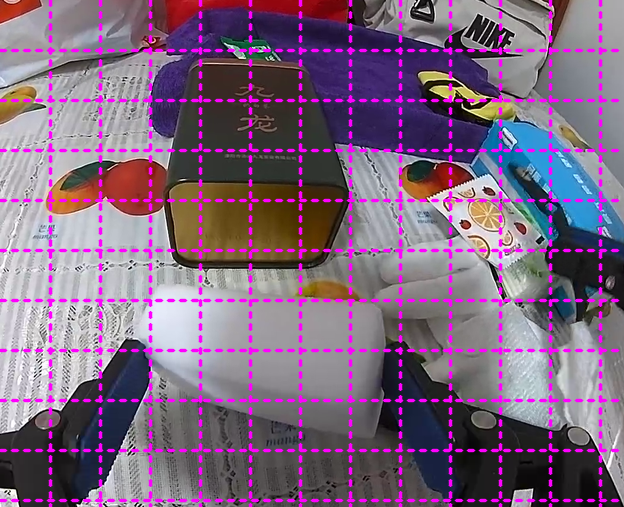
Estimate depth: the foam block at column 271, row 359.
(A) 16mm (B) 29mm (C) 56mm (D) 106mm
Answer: (D)
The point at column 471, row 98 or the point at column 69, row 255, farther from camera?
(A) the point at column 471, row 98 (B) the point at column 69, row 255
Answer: (A)
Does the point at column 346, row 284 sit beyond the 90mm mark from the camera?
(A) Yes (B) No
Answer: (A)
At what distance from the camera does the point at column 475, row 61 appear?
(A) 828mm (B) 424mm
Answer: (B)
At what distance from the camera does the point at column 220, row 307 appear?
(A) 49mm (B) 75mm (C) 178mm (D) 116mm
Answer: (D)
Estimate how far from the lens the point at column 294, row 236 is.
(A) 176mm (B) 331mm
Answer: (A)
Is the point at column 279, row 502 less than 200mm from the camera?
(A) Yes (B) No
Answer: (A)
